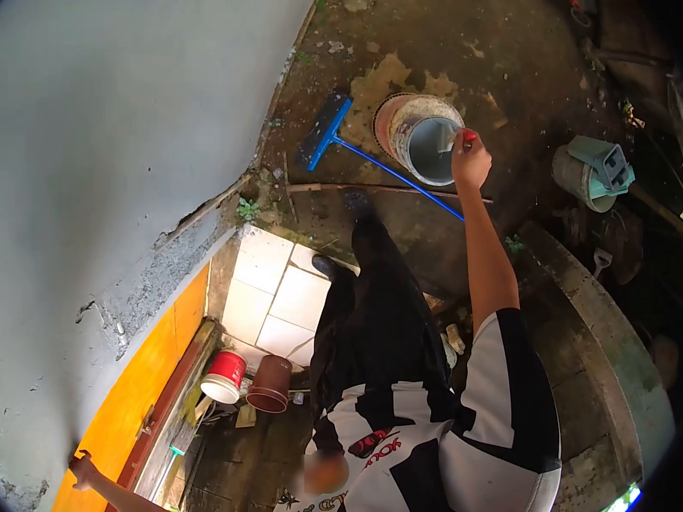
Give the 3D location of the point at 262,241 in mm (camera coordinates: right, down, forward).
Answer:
(-440, -79, 1419)

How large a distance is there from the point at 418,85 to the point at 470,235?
905mm

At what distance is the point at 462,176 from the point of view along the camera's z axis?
47.5 centimetres

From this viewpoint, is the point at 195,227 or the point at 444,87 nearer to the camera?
the point at 195,227

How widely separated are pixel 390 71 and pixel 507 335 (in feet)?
7.09

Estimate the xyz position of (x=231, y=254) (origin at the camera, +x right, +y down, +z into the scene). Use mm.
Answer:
(-656, -5, 1471)

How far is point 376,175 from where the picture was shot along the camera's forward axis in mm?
1213

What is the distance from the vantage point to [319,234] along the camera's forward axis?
4.632 feet

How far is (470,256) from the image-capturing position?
0.44m

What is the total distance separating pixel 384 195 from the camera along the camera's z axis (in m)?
1.26

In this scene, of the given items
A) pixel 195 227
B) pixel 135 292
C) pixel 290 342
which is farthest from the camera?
pixel 290 342

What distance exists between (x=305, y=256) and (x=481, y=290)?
3.788 feet

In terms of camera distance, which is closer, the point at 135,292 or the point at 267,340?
the point at 135,292

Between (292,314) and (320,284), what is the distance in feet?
1.15

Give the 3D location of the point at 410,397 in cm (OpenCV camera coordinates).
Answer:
(12.3, 24.3, 39.7)

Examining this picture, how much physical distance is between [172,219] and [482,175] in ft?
2.56

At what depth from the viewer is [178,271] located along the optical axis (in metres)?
0.80

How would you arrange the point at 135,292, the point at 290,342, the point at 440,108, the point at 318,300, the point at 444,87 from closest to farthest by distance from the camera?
the point at 135,292 < the point at 440,108 < the point at 444,87 < the point at 318,300 < the point at 290,342

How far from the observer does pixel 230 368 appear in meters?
1.84

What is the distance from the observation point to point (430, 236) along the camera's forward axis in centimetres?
141.0

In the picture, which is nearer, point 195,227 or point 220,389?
point 195,227

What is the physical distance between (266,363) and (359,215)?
1397 mm

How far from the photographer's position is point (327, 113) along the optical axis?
1.03m
